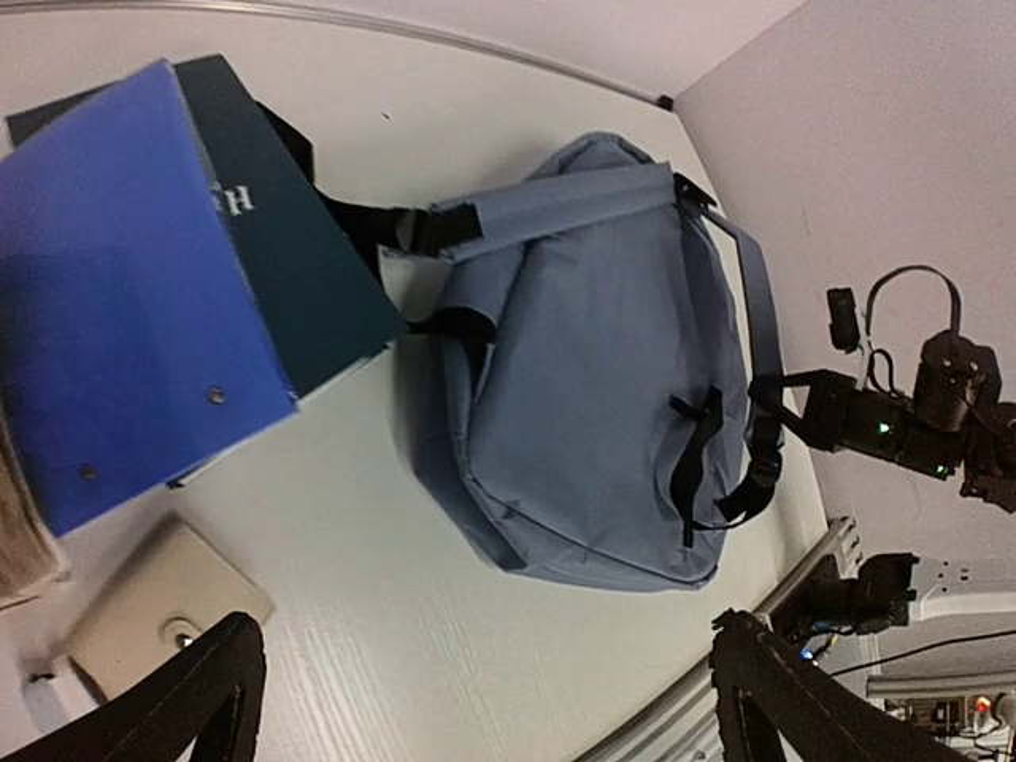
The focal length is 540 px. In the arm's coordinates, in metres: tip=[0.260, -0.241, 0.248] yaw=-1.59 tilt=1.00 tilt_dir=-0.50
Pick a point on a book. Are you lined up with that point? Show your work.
Book: at (138, 361)
Going straight down, the gripper lands at: (255, 591)
Gap right in the image ≈ -0.084 m
Gap up in the image ≈ 0.104 m
Image right, in the arm's axes = (cos(yaw), sin(yaw)) = (cos(-1.59), sin(-1.59)) = (-0.019, -1.000)
Image up, in the arm's axes = (-sin(yaw), cos(yaw)) = (1.000, -0.019)
Move = gap right × image right + gap up × image up = -0.084 × (-0.019, -1.000) + 0.104 × (1.000, -0.019) = (0.106, 0.082) m
Goal = tip + move = (0.260, -0.241) + (0.106, 0.082) = (0.366, -0.159) m
Distance to move = √(0.106² + 0.082²) = 0.134 m
Lined up (within 0.02 m)? 0.134 ≥ 0.02, so no
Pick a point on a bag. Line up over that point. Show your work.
Bag: at (580, 448)
Going straight down, the gripper lands at: (255, 591)
Gap right in the image ≈ 0.219 m
Gap up in the image ≈ 0.112 m
Image right, in the arm's axes = (cos(yaw), sin(yaw)) = (cos(-1.59), sin(-1.59)) = (-0.019, -1.000)
Image up, in the arm's axes = (-sin(yaw), cos(yaw)) = (1.000, -0.019)
Move = gap right × image right + gap up × image up = 0.219 × (-0.019, -1.000) + 0.112 × (1.000, -0.019) = (0.108, -0.221) m
Goal = tip + move = (0.260, -0.241) + (0.108, -0.221) = (0.368, -0.462) m
Distance to move = √(0.108² + (-0.221)²) = 0.246 m
Lined up to begin with (within 0.02 m)? 0.246 ≥ 0.02, so no
